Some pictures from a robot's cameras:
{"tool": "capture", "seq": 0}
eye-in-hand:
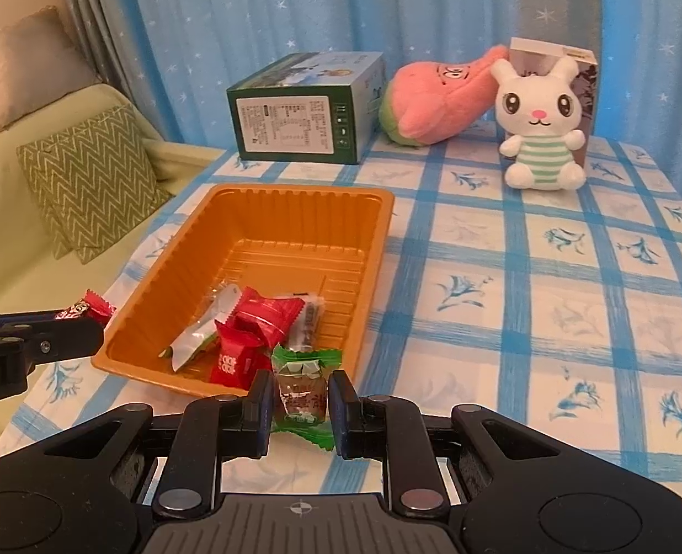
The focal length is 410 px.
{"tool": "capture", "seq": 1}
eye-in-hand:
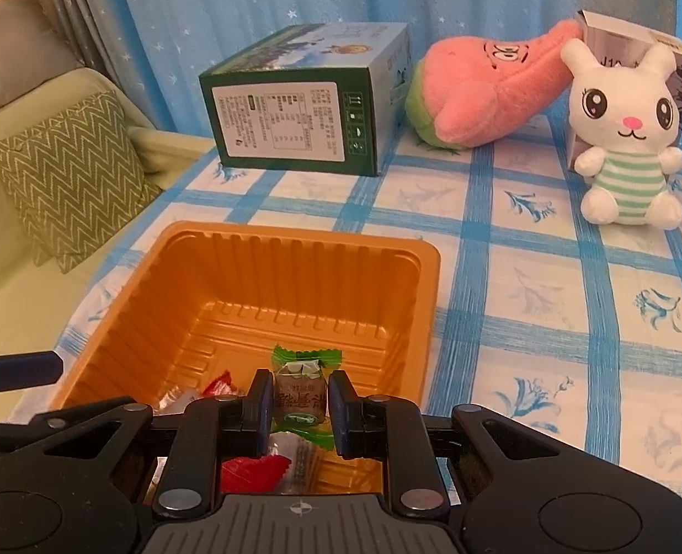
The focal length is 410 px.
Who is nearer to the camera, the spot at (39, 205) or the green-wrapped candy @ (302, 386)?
green-wrapped candy @ (302, 386)
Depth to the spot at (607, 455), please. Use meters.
0.21
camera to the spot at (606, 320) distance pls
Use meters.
0.28
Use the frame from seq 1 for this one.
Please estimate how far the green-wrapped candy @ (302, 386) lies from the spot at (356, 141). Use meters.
0.34
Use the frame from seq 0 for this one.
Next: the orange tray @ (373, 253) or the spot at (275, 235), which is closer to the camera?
orange tray @ (373, 253)
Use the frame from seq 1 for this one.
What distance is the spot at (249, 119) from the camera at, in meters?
0.44
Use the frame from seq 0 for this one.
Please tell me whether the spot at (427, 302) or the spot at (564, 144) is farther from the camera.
spot at (564, 144)
